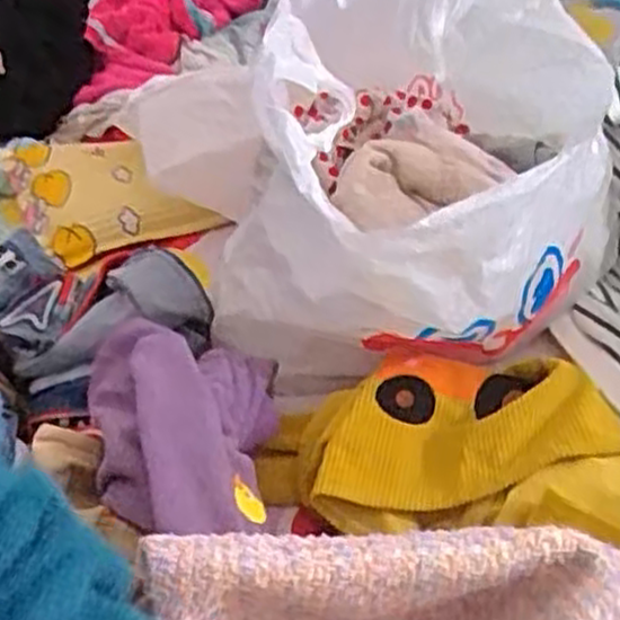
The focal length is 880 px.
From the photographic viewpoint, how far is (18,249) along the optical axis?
846 millimetres

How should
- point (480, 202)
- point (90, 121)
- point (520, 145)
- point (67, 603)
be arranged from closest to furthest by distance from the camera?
point (67, 603)
point (480, 202)
point (520, 145)
point (90, 121)

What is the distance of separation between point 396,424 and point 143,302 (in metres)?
0.264

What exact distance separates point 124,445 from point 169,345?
95 mm

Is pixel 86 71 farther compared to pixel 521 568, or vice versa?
pixel 86 71

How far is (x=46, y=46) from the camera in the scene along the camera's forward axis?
1.324 metres

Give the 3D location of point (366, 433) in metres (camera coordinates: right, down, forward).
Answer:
(0.038, 0.083, 0.590)

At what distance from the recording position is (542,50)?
57.0 centimetres

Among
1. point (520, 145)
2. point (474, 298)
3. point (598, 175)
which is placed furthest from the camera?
point (520, 145)

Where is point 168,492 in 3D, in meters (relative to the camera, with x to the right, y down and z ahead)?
(-0.081, 0.104, 0.509)

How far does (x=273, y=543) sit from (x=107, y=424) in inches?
6.65

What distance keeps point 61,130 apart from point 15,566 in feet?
3.302

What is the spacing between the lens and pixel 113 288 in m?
0.767

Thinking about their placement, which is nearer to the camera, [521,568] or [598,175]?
[521,568]

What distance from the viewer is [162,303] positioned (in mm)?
743

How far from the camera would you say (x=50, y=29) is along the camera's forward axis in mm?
1345

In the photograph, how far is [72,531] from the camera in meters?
0.395

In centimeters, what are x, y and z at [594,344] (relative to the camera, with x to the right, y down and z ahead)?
(24.1, 2.9, 73.1)

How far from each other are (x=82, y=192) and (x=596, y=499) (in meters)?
0.771

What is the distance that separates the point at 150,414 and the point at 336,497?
0.131 m

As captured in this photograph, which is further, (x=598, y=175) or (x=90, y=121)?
(x=90, y=121)

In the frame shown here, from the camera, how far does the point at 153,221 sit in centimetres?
102.0

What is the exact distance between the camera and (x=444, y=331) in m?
0.599
